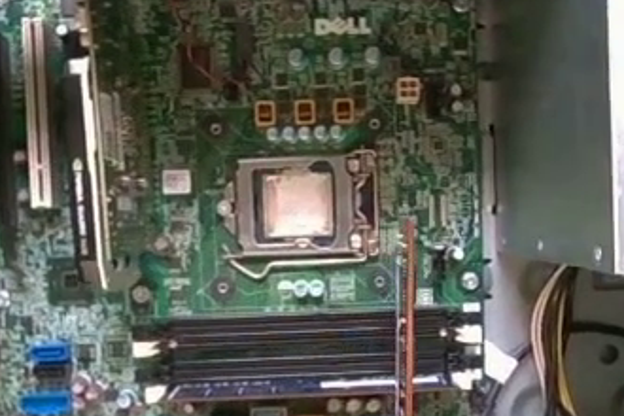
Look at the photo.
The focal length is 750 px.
The motherboard located at (205, 156) never gets reached by a sideways scan starting at the image centre if the scan goes which way, left or right?
(1) left
(2) right
(2) right
Which side of the motherboard located at (205, 156) do I nudge, left or right, so it ends up farther from the middle of the image?
(1) right
(2) left
(1) right
